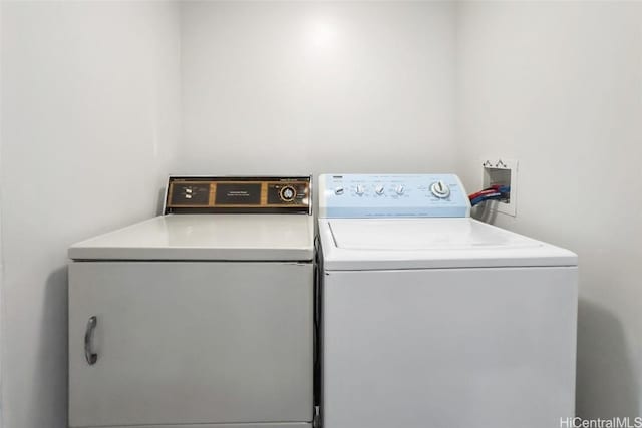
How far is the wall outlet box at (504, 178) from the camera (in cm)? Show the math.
Opposite edges: (500, 158), (498, 213)
True size ≈ 19.6 cm
Size in the image = √((500 − 498)² + (213 − 158)²) = 55 px
Focal length ≈ 420 px
Distance = focal length × true size ÷ size in the image = 420 × 19.6 ÷ 55 = 149.7 cm
